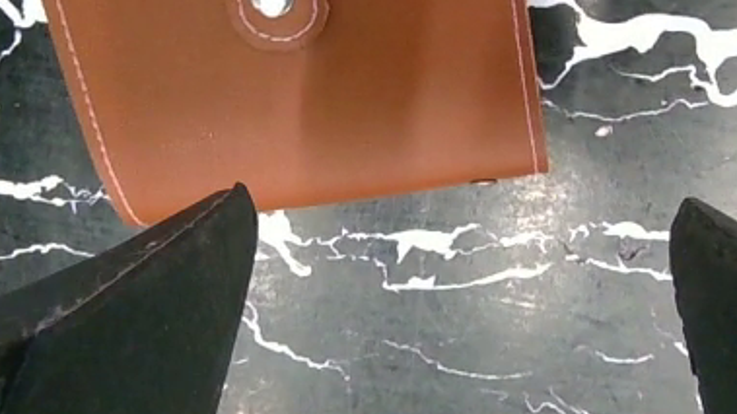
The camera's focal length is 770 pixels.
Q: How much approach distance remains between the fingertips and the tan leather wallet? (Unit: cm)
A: 3.9 centimetres
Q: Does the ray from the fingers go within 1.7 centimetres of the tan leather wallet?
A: no
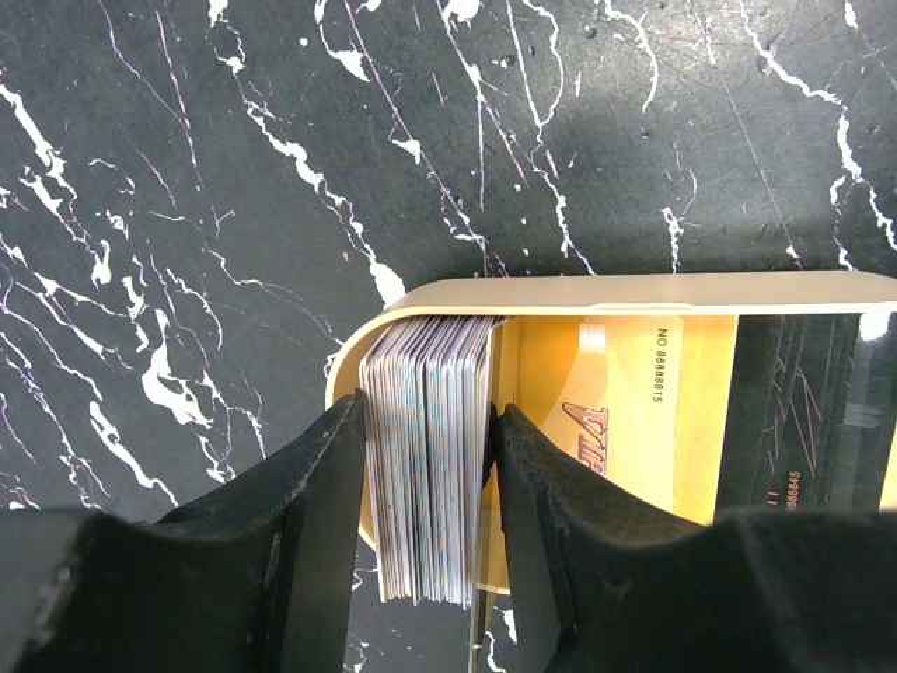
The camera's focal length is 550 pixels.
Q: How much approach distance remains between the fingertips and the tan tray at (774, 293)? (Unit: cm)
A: 1.5 centimetres
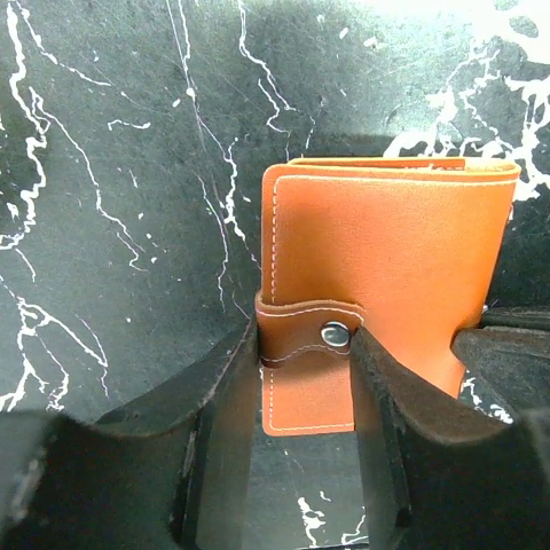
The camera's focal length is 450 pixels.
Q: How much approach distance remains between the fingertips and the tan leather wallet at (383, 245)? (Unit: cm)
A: 1.2 centimetres
